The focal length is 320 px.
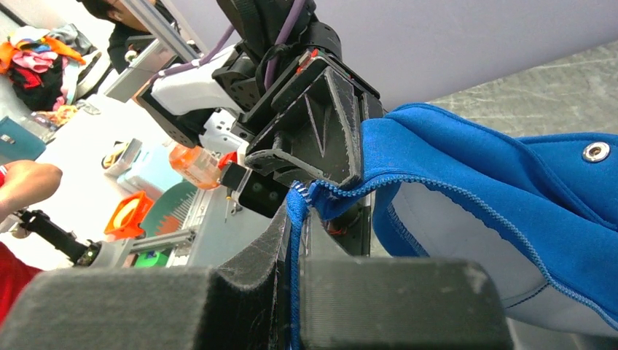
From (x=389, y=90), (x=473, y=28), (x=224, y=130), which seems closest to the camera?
(x=224, y=130)

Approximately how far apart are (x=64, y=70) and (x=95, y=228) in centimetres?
126.1

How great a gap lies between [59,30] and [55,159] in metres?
1.047

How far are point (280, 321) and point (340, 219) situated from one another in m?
0.528

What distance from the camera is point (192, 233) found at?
858mm

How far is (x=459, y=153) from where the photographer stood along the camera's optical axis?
0.175m

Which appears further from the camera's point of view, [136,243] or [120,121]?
[120,121]

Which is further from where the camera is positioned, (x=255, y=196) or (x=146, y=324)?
(x=255, y=196)

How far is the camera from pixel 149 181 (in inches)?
91.92

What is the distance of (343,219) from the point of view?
0.588 metres

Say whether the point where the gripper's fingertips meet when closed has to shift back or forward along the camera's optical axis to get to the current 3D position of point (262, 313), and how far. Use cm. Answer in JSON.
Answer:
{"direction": "back", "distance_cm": 9.9}

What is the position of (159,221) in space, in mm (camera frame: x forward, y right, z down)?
(1390, -683, 211)

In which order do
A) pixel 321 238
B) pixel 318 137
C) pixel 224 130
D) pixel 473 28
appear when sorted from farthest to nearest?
1. pixel 473 28
2. pixel 224 130
3. pixel 318 137
4. pixel 321 238

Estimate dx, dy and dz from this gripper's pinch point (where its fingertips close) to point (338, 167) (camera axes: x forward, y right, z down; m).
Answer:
(0.014, 0.018, -0.022)

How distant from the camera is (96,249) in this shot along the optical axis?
0.914 meters

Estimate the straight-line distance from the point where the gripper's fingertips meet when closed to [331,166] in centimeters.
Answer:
3.3

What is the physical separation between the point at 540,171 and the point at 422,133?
0.066 m

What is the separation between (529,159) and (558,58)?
0.591m

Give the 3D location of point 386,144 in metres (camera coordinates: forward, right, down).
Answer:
(0.168, 0.038, -0.015)

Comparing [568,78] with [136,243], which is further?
[136,243]

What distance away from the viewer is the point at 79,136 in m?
2.441

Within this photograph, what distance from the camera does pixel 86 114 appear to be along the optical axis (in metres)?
2.519

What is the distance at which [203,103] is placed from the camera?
0.405 metres

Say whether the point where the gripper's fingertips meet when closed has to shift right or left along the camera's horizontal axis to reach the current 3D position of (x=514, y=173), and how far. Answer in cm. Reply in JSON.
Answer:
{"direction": "right", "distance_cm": 11.3}

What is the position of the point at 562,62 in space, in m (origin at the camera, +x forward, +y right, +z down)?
(0.582, 0.463, -0.207)

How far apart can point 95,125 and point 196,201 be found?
218.2cm

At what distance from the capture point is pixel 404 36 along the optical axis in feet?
2.043
